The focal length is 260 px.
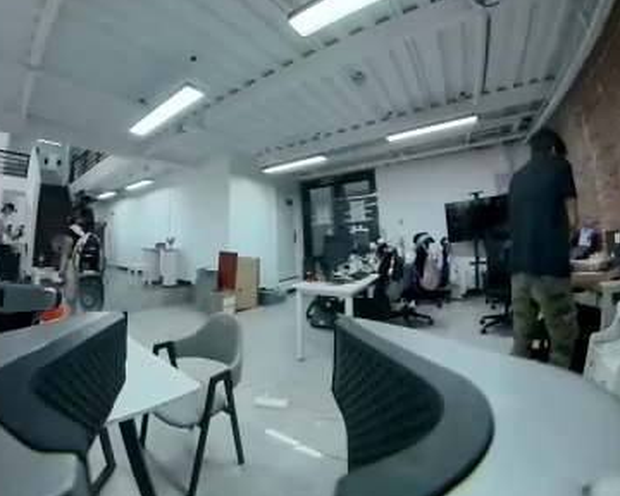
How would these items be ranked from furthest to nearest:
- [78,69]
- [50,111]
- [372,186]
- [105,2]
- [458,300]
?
1. [372,186]
2. [458,300]
3. [50,111]
4. [78,69]
5. [105,2]

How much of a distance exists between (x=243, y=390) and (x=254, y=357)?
63.3cm

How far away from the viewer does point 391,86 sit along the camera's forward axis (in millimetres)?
2845

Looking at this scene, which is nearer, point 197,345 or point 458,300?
point 197,345

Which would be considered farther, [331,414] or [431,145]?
[431,145]

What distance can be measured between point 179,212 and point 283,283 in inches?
107.16

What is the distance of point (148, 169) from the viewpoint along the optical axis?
4.711 meters

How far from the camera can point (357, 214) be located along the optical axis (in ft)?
19.148

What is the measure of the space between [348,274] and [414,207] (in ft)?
9.895

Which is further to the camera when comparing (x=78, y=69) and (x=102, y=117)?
(x=102, y=117)

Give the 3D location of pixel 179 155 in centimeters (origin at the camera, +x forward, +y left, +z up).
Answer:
(422.7, 238.9, 169.9)

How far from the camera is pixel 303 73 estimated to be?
212.0 centimetres

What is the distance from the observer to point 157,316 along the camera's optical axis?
11.798ft

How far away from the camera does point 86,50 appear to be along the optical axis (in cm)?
126.9

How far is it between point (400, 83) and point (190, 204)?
4.118 m

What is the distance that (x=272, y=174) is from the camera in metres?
5.399

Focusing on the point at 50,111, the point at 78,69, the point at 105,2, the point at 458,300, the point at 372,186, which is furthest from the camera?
the point at 372,186

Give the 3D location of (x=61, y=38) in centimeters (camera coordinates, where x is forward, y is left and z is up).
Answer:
(102.0, 194.8, 168.1)

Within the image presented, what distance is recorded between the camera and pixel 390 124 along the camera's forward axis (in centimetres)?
380.9

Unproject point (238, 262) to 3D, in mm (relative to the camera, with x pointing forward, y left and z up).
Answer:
(4285, 1166, -268)

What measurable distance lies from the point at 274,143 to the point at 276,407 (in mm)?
3960

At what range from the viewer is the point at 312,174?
5773mm

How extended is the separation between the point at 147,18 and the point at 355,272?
10.506 feet
